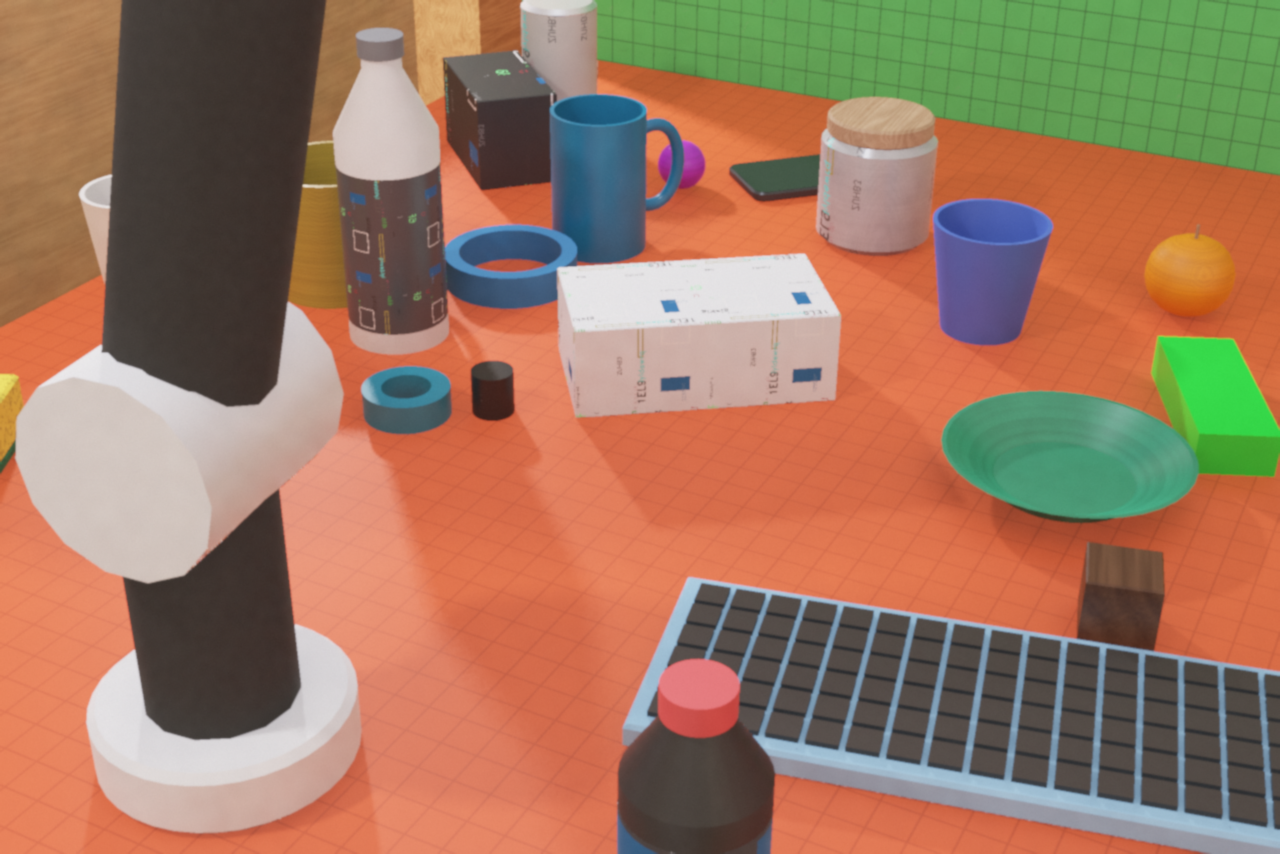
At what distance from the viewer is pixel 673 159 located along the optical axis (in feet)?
4.377

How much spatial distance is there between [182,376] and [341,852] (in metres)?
0.229

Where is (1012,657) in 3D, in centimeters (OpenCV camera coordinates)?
(18.5, 11.5, 85.8)

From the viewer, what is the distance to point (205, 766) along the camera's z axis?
2.478 ft

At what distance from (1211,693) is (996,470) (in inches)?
9.38

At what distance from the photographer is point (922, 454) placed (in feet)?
3.491

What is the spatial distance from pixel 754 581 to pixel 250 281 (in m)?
0.380

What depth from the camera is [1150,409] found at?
43.95 inches

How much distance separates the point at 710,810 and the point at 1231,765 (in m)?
0.292

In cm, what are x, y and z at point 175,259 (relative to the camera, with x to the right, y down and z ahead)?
(-17.4, -6.3, 64.6)

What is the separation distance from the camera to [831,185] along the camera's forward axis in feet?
4.305

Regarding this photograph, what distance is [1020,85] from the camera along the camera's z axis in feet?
5.086

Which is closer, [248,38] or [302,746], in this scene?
[248,38]

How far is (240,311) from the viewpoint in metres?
0.666

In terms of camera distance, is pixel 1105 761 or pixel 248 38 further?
pixel 1105 761

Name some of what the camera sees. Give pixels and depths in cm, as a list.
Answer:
- cup (987, 271): 115.7 cm
- jar (876, 176): 128.7 cm

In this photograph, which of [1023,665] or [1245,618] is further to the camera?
[1245,618]

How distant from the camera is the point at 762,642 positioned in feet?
2.844
